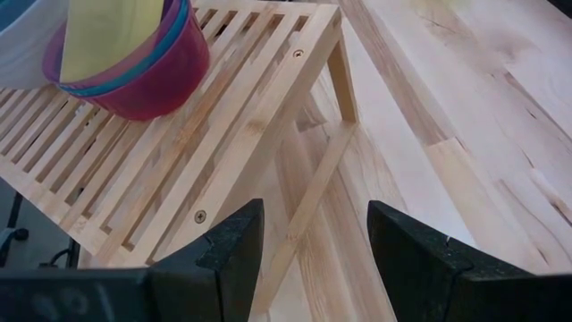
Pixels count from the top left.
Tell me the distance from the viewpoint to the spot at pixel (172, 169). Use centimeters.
Close to 21.7 cm.

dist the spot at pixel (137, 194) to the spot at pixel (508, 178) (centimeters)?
The distance is about 35.6 cm.

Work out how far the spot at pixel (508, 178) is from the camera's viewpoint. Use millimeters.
The spot at pixel (508, 178) sits about 303 mm away.

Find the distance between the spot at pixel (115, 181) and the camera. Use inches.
The camera is 9.1 in from the spot at pixel (115, 181).

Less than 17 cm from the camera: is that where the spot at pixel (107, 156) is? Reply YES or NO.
NO

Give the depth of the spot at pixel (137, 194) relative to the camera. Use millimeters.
About 218 mm.

